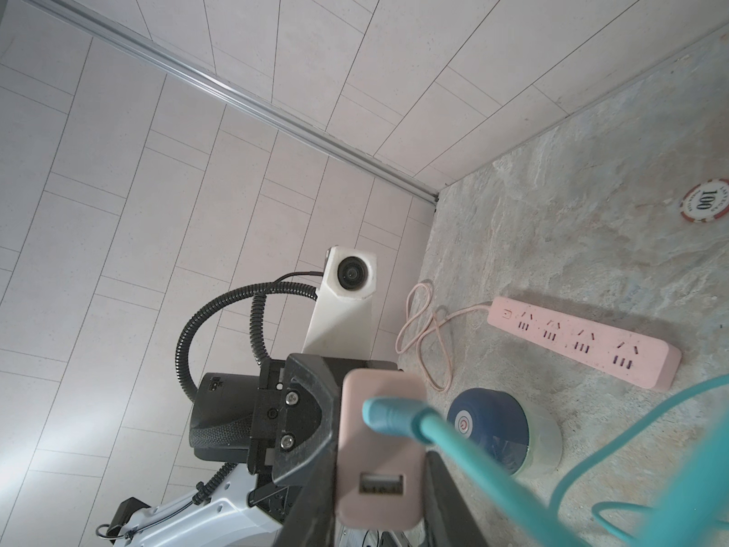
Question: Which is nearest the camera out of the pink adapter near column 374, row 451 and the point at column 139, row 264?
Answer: the pink adapter near column 374, row 451

